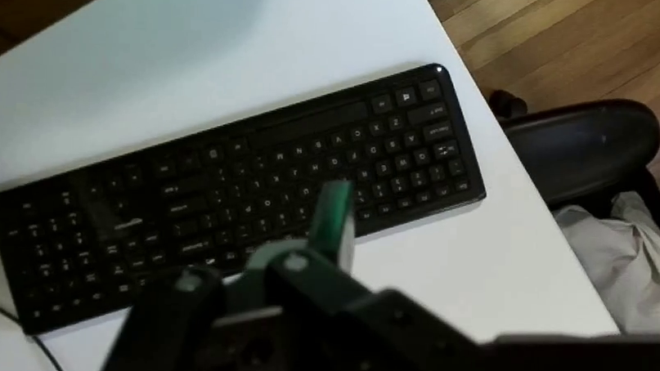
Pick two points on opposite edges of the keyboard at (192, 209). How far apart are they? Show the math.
True span ≈ 45.3 cm
Edge pixels: (2, 268), (467, 126)
Span in pixels = √((467 − 2)² + (268 − 126)²) = 486 px
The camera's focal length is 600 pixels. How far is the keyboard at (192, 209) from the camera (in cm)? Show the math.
Distance from the camera = focal length × true span / span in pixels = 600 × 45.3 / 486 = 55.9 cm
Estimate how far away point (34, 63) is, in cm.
57.1
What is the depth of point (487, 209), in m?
0.59
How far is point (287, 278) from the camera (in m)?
0.11
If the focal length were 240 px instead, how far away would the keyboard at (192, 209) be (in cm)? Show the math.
Distance from the camera = focal length × true span / span in pixels = 240 × 45.3 / 486 = 22.4 cm
